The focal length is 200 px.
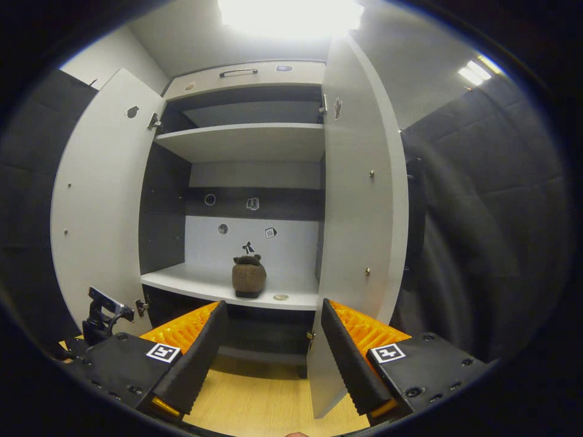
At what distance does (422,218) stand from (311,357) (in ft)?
2.87

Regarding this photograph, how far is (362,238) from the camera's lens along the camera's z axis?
183 mm

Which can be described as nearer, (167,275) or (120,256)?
(120,256)

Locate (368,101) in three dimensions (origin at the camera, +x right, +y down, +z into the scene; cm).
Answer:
(8.0, -13.2, 14.9)

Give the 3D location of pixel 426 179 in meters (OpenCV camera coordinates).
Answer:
(0.704, -0.231, 0.811)

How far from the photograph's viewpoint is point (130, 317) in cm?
15.7

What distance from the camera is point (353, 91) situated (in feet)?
0.61

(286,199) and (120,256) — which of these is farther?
(286,199)

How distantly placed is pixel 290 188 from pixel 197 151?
1.199ft

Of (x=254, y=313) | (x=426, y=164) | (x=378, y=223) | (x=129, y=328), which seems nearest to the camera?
(x=378, y=223)

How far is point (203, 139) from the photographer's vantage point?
0.49m

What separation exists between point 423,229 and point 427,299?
1.277 feet

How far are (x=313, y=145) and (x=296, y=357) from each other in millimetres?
670

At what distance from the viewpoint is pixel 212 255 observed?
679mm

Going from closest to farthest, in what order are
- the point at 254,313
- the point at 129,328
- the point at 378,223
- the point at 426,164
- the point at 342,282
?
the point at 378,223 → the point at 342,282 → the point at 129,328 → the point at 254,313 → the point at 426,164

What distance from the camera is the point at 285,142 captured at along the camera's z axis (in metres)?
0.53

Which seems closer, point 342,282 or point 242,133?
point 342,282

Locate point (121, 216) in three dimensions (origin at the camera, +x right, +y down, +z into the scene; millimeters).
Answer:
(-407, -9, 337)

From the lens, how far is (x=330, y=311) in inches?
5.03

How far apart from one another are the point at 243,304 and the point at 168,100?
0.72 metres

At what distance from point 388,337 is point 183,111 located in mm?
803

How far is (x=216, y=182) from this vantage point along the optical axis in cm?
69.7

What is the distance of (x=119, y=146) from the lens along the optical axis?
0.963ft
